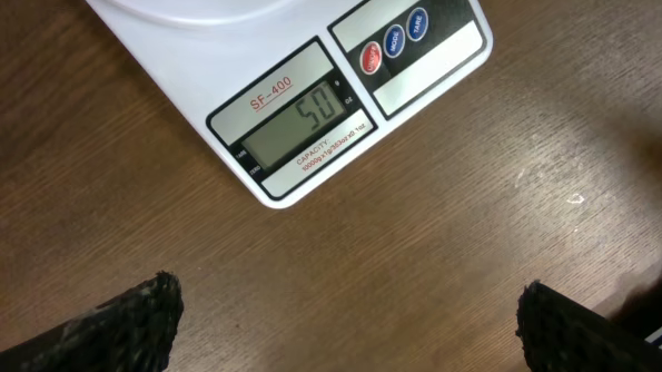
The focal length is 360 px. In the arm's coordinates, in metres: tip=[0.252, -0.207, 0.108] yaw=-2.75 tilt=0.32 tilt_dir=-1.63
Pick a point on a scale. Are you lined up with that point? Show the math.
Scale: at (297, 59)
Spot straight below the gripper: (326, 195)
Error right in the picture: about -0.014 m
Error up in the picture: about 0.073 m
Picture right, in the arm's axes = (cos(yaw), sin(yaw)) = (cos(-2.75), sin(-2.75)) = (-0.924, -0.382)
Picture up, in the arm's axes = (-sin(yaw), cos(yaw)) = (0.382, -0.924)
Move = error right * picture right + error up * picture up = -0.014 * (-0.924, -0.382) + 0.073 * (0.382, -0.924) = (0.041, -0.062) m
Target = tip + move = (0.252, -0.207) + (0.041, -0.062) = (0.293, -0.269) m
Length of the move = sqrt(0.041^2 + (-0.062)^2) = 0.074 m
Lined up (within 0.02 m)? 0.074 >= 0.02, so no
